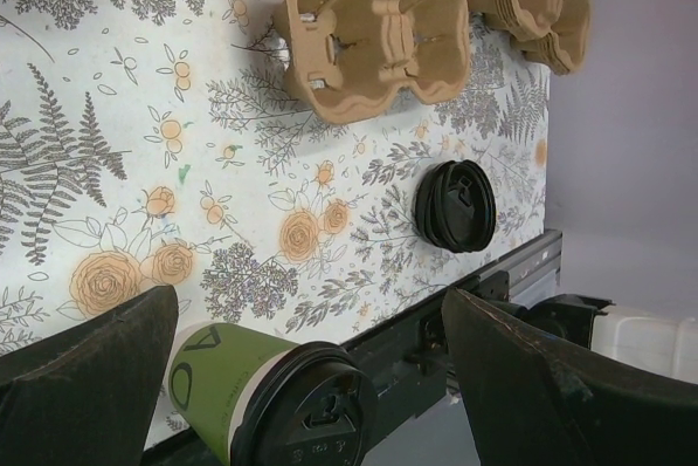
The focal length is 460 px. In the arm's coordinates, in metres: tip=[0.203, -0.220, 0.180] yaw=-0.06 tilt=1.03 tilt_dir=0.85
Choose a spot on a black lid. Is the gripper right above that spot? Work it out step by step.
Black lid: at (298, 446)
Spot straight below the gripper: (112, 248)
Offset right in the picture ~ 0.036 m
Offset up in the picture ~ -0.087 m
Picture right, in the arm's axes = (cos(yaw), sin(yaw)) = (cos(-0.06), sin(-0.06)) = (0.998, -0.060)
Picture up, in the arm's axes = (-sin(yaw), cos(yaw)) = (0.060, 0.998)
Move = offset right * picture right + offset up * picture up = 0.036 * (0.998, -0.060) + (-0.087) * (0.060, 0.998) = (0.031, -0.089) m
New position = tip + move = (0.203, -0.220) + (0.031, -0.089) = (0.234, -0.309) m
Length of the move = sqrt(0.031**2 + (-0.089)**2) = 0.094 m
Lined up (within 0.02 m)? 0.094 >= 0.02, so no
